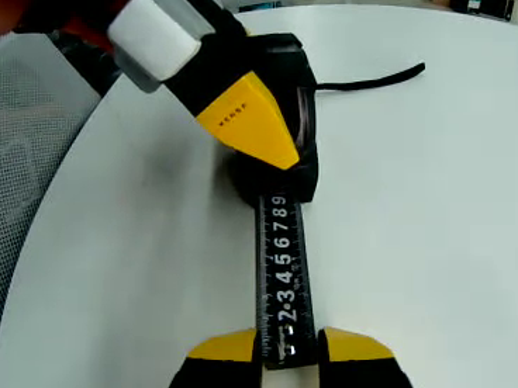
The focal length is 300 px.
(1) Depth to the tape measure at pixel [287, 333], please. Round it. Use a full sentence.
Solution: The depth of the tape measure at pixel [287, 333] is 11 centimetres.
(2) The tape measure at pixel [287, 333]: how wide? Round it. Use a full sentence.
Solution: The width across the tape measure at pixel [287, 333] works out to 2 centimetres.
